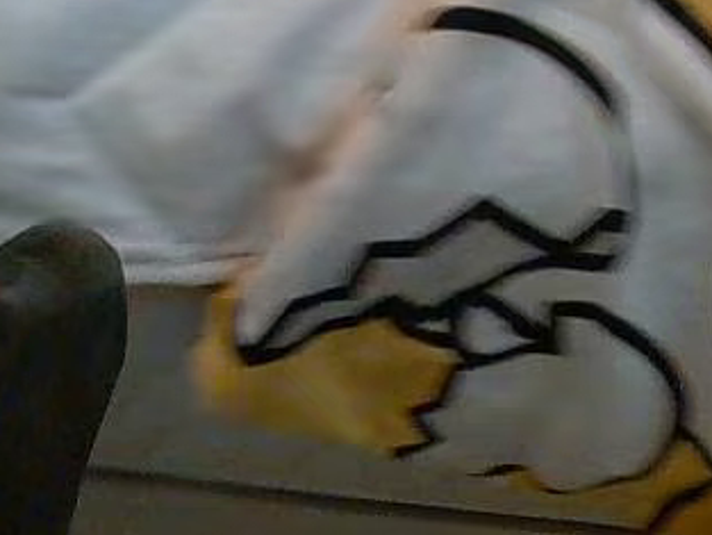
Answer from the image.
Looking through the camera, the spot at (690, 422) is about 0.29 m away.
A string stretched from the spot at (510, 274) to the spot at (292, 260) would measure 0.06 m.
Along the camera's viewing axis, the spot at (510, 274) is 0.26 m out.
